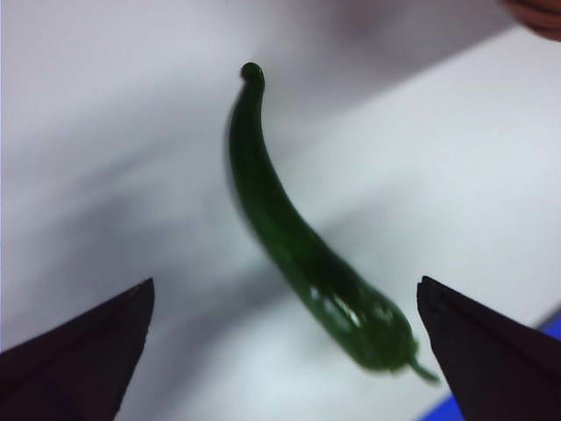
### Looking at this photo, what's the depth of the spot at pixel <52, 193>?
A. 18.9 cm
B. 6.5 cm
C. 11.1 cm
A. 18.9 cm

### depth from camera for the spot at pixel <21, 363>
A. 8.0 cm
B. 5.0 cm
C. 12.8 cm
A. 8.0 cm

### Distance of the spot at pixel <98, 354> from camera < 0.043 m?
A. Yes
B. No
B. No

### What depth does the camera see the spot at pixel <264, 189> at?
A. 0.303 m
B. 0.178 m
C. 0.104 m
B. 0.178 m

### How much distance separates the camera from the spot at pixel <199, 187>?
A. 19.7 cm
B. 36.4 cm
A. 19.7 cm

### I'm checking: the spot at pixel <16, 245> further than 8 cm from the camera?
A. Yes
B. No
A. Yes

